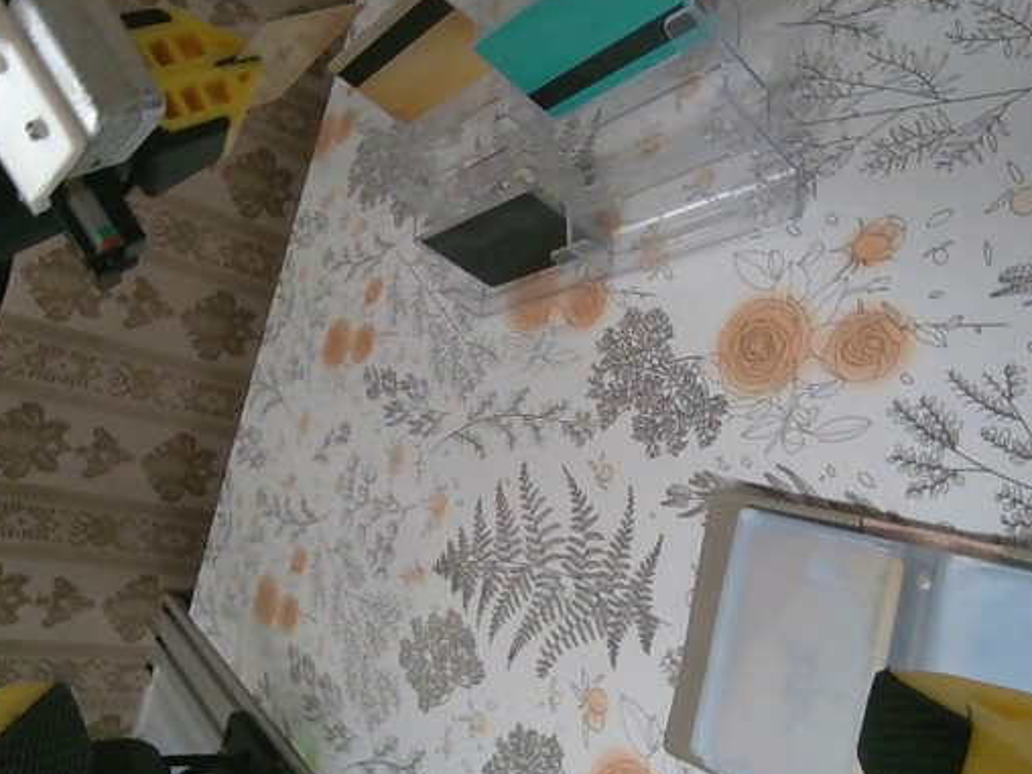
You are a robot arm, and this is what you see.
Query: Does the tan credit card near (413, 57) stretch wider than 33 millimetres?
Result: Yes
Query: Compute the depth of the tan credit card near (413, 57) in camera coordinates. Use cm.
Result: 39
